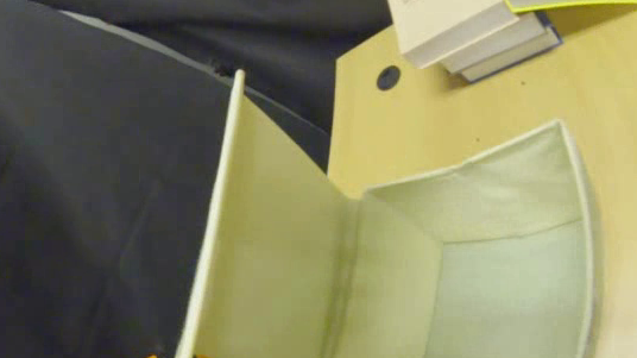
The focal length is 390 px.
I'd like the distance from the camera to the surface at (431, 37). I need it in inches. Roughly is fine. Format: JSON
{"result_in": 18}

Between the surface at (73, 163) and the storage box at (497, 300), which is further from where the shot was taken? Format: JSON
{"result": "surface at (73, 163)"}

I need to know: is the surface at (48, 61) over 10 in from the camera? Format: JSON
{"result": true}

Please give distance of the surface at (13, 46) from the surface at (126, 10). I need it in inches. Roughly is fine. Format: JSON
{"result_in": 12}

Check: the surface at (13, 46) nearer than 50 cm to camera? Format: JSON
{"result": false}

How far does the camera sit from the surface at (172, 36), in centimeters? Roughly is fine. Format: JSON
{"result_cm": 94}

